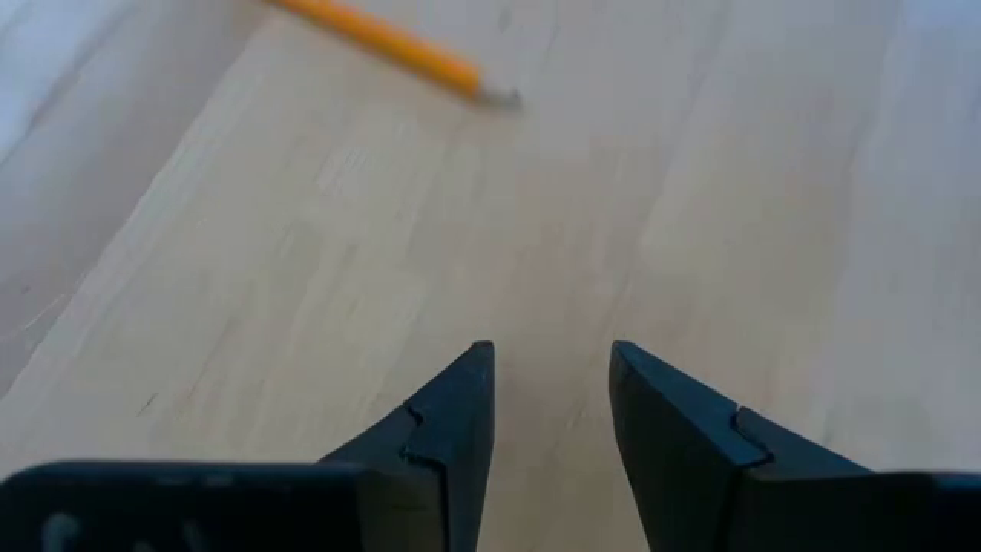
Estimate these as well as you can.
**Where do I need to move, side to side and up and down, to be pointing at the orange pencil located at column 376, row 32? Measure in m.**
0.05 meters to the left; 0.08 meters up

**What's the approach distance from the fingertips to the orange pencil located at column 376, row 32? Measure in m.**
0.08 meters

